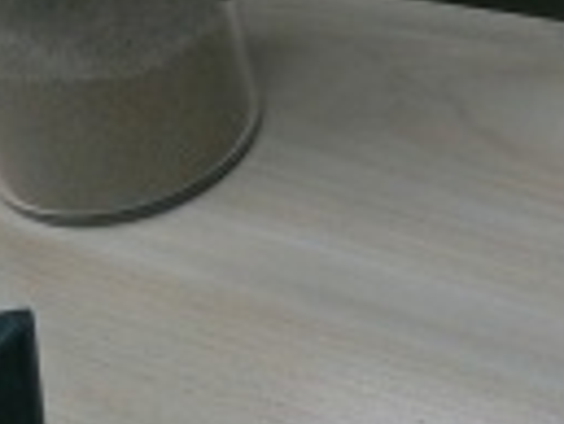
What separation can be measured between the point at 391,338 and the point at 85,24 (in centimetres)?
9.1

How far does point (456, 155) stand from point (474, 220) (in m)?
0.03

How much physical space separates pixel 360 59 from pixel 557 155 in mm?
69

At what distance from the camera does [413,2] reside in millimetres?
291

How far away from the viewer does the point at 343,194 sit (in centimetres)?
23.1

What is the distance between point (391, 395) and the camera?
0.18 meters

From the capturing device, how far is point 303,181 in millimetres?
237

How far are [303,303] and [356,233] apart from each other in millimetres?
24

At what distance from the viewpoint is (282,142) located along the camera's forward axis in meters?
0.25

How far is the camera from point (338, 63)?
0.896 ft

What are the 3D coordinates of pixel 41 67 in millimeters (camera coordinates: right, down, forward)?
(-50, -30, 212)

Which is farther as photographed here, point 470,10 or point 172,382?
point 470,10

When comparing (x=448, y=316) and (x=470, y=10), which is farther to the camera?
(x=470, y=10)

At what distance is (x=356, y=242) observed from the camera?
21.8 cm

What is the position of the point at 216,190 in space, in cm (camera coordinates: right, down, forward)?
(-1.5, -0.5, 24.0)

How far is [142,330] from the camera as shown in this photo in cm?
20.9

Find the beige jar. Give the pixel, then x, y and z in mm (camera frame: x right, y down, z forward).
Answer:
[63,2], at (-44, -42, 205)
